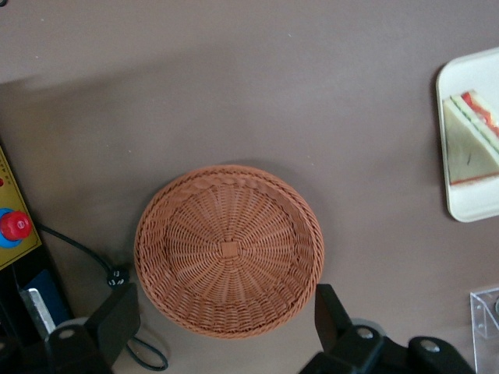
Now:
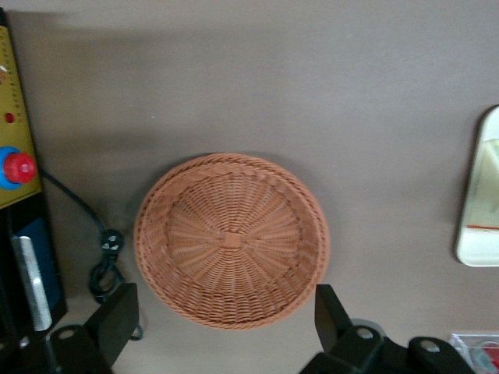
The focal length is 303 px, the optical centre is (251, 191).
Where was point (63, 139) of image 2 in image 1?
[52, 191]
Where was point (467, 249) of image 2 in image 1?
[458, 206]
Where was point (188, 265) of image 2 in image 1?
[194, 283]
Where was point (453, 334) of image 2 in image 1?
[470, 293]
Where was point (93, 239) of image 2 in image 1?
[101, 280]
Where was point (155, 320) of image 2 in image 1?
[176, 346]
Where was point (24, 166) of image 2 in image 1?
[20, 223]
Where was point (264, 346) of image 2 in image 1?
[288, 348]
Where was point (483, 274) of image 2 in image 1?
[482, 227]
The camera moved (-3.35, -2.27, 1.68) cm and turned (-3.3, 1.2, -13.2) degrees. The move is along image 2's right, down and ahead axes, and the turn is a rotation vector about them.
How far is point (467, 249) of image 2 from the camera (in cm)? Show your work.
In image 1: (458, 206)
Lens distortion: small
With the camera's turn undone = (458, 206) rotated by (3.3, -1.2, 13.2) degrees = (441, 234)
Disparity in x = 441 − 467 = -26 px
Pixels from centre = 441 − 251 = 190 px
Depth = (focal length × move right − pixels from centre × move ahead) / disparity = (303 × (-3.35) − 190 × 1.68) / (-26) = (-1015.05 − 319.2) / (-26) = -1334.25 / (-26) = 51.3 cm
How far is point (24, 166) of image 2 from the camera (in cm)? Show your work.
In image 1: (20, 223)
Lens distortion: small
With the camera's turn undone = (20, 223) rotated by (3.3, -1.2, 13.2) degrees = (10, 151)
Disparity in y = 151 − 166 = -15 px
Pixels from centre = 151 − 191 = -40 px
Depth = (focal length × move down − pixels from centre × move ahead) / disparity = (303 × (-2.27) − (-40) × 1.68) / (-15) = (-687.81 − (-67.2)) / (-15) = -620.61 / (-15) = 41.4 cm
